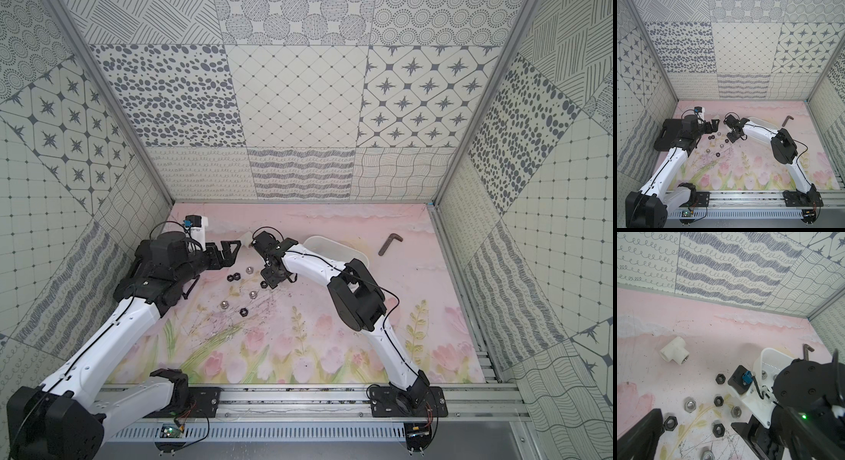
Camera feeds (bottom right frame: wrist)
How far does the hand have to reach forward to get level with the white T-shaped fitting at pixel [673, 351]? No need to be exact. 21 centimetres
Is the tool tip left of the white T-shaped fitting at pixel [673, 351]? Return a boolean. False
